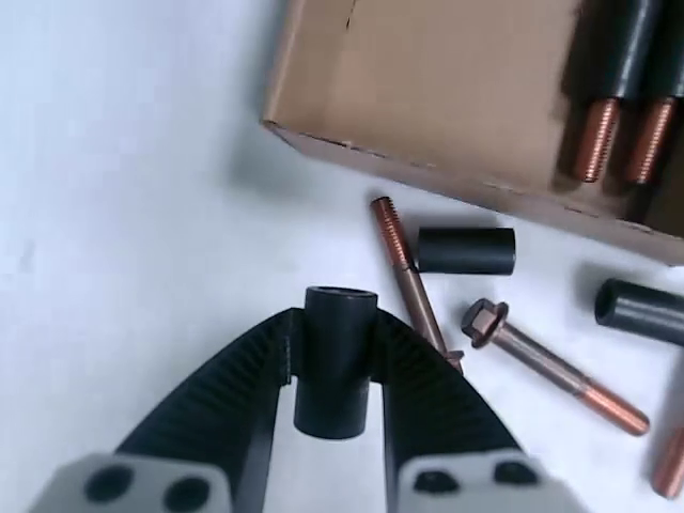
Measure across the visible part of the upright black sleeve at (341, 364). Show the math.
Actual size ≈ 1.9 cm
Opposite edges: (301, 359), (371, 368)
Apparent size = √((371 - 301)² + (368 - 359)²) = 71 px
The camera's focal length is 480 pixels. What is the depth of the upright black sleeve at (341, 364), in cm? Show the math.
Distance = focal length · actual size / apparent size = 480 · 1.9 / 71 = 12.8 cm
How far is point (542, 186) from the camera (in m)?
0.184
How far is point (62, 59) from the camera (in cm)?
21.0
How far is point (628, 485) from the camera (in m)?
0.183
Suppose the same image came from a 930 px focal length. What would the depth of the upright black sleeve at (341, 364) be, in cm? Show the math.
Distance = focal length · actual size / apparent size = 930 · 1.9 / 71 = 24.9 cm
